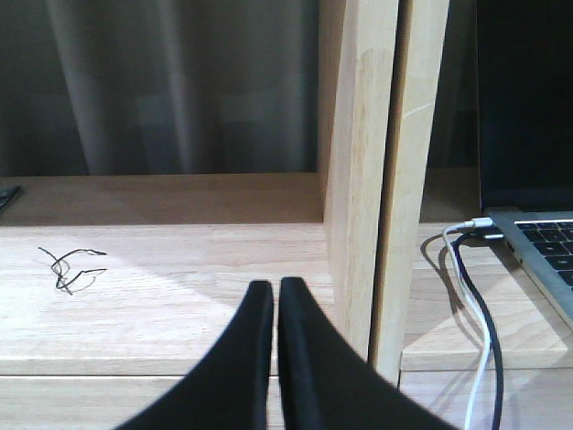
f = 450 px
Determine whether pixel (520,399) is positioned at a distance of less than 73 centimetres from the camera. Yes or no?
yes
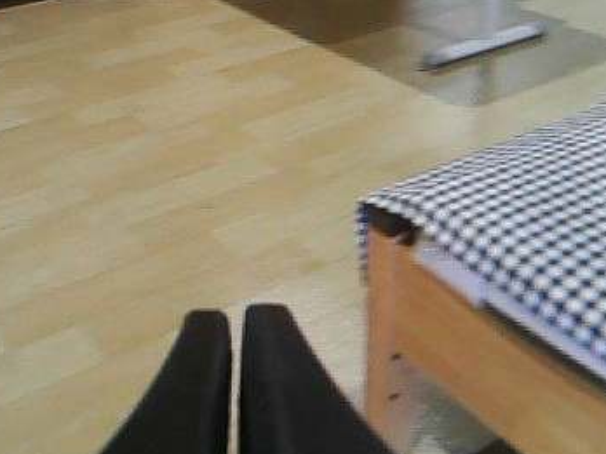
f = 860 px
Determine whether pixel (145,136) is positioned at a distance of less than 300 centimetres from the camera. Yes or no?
yes
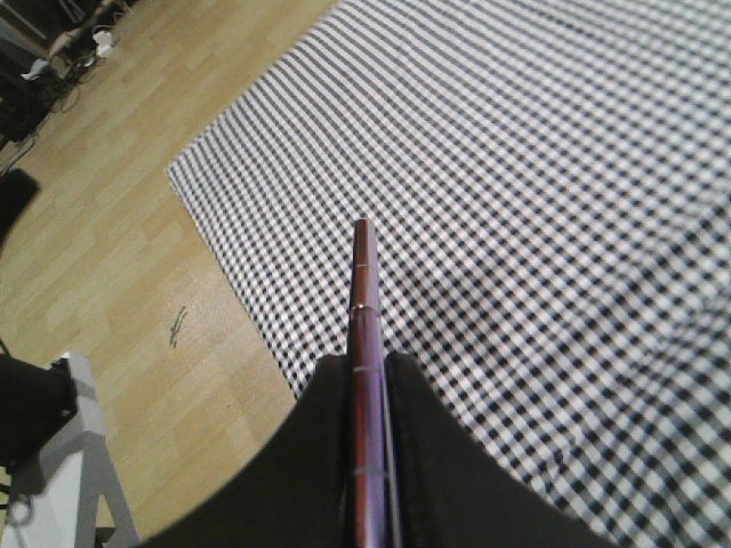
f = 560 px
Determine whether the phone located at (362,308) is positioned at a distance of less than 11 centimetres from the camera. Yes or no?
no
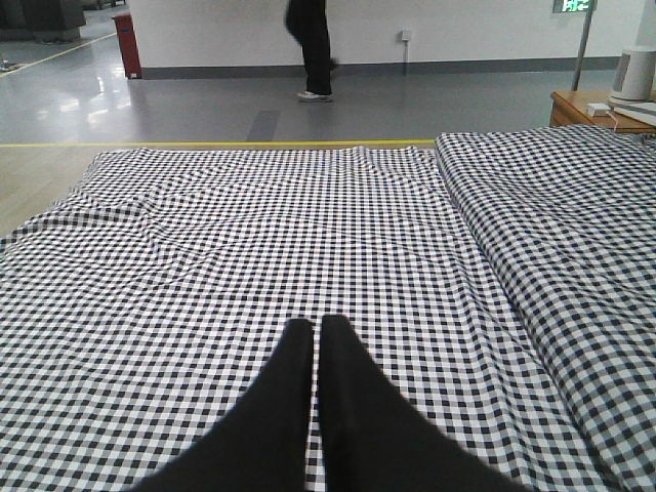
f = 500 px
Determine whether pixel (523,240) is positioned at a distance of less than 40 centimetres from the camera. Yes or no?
no
